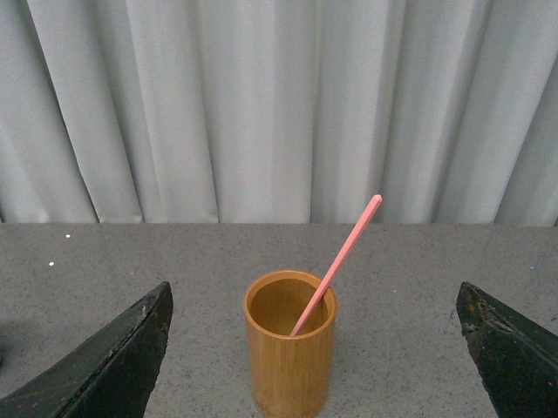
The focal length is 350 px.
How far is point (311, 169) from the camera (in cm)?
60.3
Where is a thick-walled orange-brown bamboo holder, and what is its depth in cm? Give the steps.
Position in the image: (289, 366)
Endpoints: (248, 343), (332, 343)
Apparent span = 332 - 248 = 84 px
Physical span ≈ 7.2 cm
Distance from the camera = focal length · physical span / apparent span = 350 · 7.2 / 84 = 30.0 cm
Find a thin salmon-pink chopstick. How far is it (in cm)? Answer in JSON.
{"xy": [372, 206], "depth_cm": 28.9}
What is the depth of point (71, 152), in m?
0.569
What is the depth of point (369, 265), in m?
0.536
